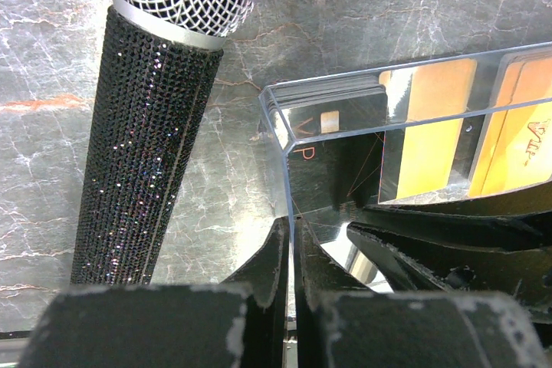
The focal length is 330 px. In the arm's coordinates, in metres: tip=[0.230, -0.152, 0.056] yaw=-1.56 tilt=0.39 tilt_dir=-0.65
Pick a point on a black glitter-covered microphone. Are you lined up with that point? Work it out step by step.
Black glitter-covered microphone: at (164, 34)
Going straight down, the gripper lands at: (271, 169)
Gap right in the image: about -0.039 m
Gap up in the image: about 0.080 m
Image right, in the arm's axes = (cos(yaw), sin(yaw)) = (cos(-1.56), sin(-1.56)) = (0.011, -1.000)
Image up, in the arm's axes = (-sin(yaw), cos(yaw)) = (1.000, 0.011)
Move = gap right * image right + gap up * image up = -0.039 * (0.011, -1.000) + 0.080 * (1.000, 0.011) = (0.080, 0.040) m
New position = tip + move = (0.230, -0.152) + (0.080, 0.040) = (0.310, -0.112) m
Length of the move = sqrt(0.080^2 + 0.040^2) = 0.089 m
Lined up (within 0.02 m)? 0.089 >= 0.02, so no
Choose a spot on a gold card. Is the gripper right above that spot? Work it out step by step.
Gold card: at (525, 136)
Going straight down, the gripper lands at: (271, 169)
Gap right in the image: about 0.150 m
Gap up in the image: about 0.014 m
Image right, in the arm's axes = (cos(yaw), sin(yaw)) = (cos(-1.56), sin(-1.56)) = (0.011, -1.000)
Image up, in the arm's axes = (-sin(yaw), cos(yaw)) = (1.000, 0.011)
Move = gap right * image right + gap up * image up = 0.150 * (0.011, -1.000) + 0.014 * (1.000, 0.011) = (0.016, -0.150) m
New position = tip + move = (0.230, -0.152) + (0.016, -0.150) = (0.246, -0.302) m
Length of the move = sqrt(0.016^2 + (-0.150)^2) = 0.151 m
Lined up (within 0.02 m)? 0.151 >= 0.02, so no
